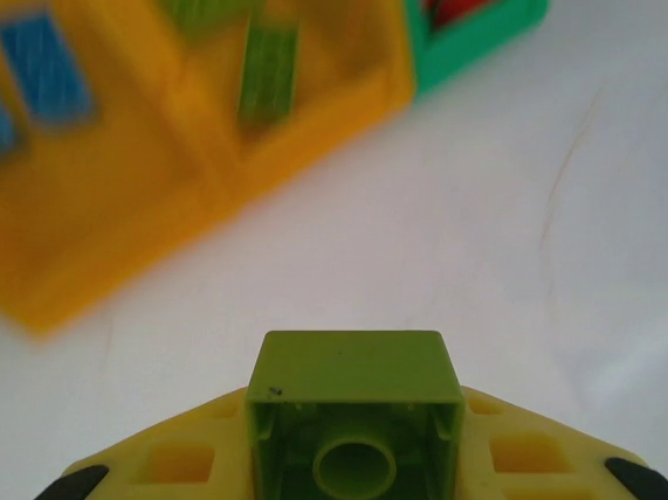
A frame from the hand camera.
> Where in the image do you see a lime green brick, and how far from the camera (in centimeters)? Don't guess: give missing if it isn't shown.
<353, 383>, 7 centimeters
